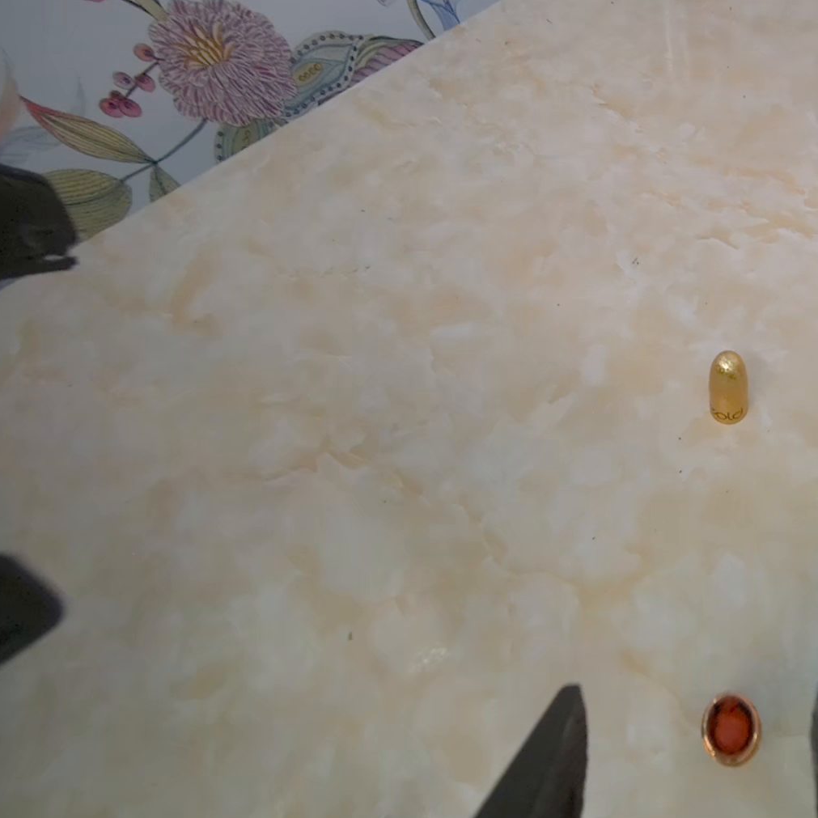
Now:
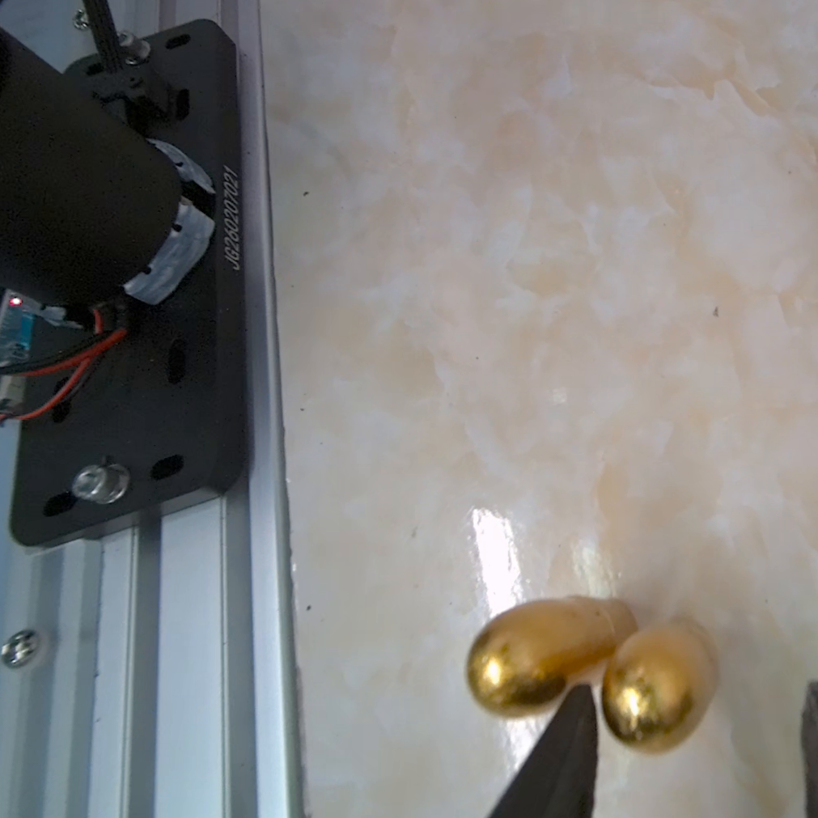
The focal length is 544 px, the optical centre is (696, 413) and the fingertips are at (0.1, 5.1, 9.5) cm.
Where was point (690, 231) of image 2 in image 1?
[318, 582]
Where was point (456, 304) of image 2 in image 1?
[128, 745]
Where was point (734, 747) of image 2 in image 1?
out of view
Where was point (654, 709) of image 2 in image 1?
out of view
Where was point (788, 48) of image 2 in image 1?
[366, 409]
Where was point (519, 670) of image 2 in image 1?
out of view
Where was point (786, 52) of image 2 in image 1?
[365, 413]
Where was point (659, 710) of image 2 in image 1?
out of view
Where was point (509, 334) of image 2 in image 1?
[180, 747]
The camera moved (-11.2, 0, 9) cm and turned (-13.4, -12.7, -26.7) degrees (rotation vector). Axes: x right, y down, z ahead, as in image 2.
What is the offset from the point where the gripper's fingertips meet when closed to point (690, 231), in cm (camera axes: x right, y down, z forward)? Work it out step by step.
Match in image 1: (318, 582)
Lens distortion: small
Without the rotation = (318, 582) rotated by (13.4, 12.7, 26.7) degrees = (472, 305)
Parallax in x = 472 - 690 = -218 px
Pixels from centre = 472 - 696 = -224 px
Depth = (focal length × move right - pixels from centre × move ahead) / parallax = (544 × (-11.2) - (-224) × 9) / (-218) = (-6092.8 - (-2016)) / (-218) = -4076.8 / (-218) = 18.7 cm
Right of the camera ≈ -0.2 cm
Down from the camera ≈ -5.8 cm
From the fingertips = (right, down, depth) - fingertips = (-0.2, -5.8, 18.7) - (0.1, 5.1, 9.5) = (-0.3, -10.9, 9.2) cm
Is that point where the fingertips would close? no
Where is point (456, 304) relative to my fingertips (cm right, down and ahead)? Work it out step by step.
Match in image 1: (128, 745)
Lens distortion: small
Without the rotation = (128, 745) rotated by (13.4, 12.7, 26.7) degrees = (313, 358)
Parallax in x = 313 - 456 = -143 px
Pixels from centre = 313 - 696 = -383 px
Depth = (focal length × move right - pixels from centre × move ahead) / parallax = (544 × (-11.2) - (-383) × 9) / (-143) = (-6092.8 - (-3447)) / (-143) = -2645.8 / (-143) = 18.5 cm
Right of the camera ≈ -8.1 cm
Down from the camera ≈ -3.4 cm
From the fingertips = (right, down, depth) - fingertips = (-8.1, -3.4, 18.5) - (0.1, 5.1, 9.5) = (-8.2, -8.5, 9.0) cm
Is that point where the fingertips would close? no
